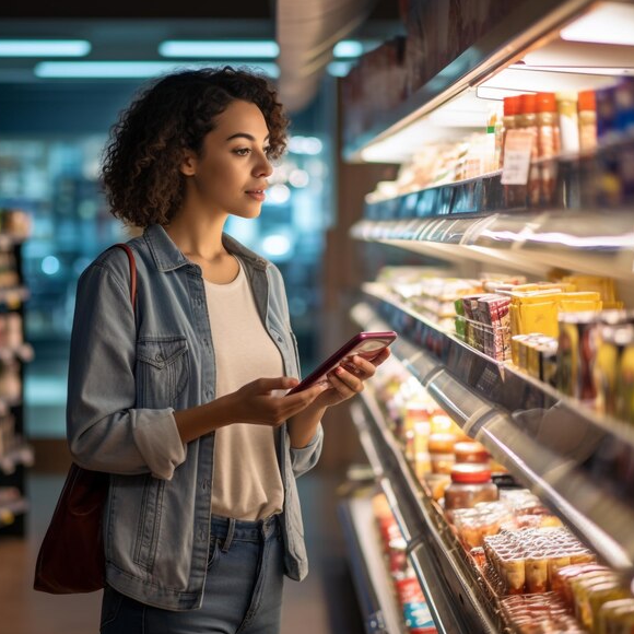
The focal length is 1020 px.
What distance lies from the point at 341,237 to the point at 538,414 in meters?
6.10

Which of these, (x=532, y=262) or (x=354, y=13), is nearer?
(x=532, y=262)

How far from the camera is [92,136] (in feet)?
31.1

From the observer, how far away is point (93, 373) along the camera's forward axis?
2.03 m

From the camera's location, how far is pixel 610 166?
1369mm

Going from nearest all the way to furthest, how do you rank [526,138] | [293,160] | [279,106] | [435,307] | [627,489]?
[627,489] → [526,138] → [279,106] → [435,307] → [293,160]

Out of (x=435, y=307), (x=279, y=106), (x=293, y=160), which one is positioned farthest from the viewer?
(x=293, y=160)

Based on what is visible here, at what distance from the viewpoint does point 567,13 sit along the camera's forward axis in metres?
1.47

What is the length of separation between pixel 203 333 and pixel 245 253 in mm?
300

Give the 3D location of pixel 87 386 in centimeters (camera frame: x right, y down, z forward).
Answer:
(-46, 14, 203)

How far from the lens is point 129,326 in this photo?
2.07m

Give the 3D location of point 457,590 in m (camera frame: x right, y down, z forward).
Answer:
(0.34, 0.67, 2.49)

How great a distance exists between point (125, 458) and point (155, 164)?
2.15ft

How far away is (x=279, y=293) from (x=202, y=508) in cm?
58

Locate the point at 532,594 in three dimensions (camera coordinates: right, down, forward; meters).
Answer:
(0.48, 0.61, 2.25)

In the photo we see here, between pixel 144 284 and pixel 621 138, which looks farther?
pixel 144 284

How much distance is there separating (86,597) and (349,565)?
1388mm

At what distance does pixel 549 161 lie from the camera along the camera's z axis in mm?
1667

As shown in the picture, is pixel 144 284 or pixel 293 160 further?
pixel 293 160

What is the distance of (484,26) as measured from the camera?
208 centimetres

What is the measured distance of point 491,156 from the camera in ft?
8.69

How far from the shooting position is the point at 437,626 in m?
2.61

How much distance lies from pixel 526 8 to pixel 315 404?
97cm
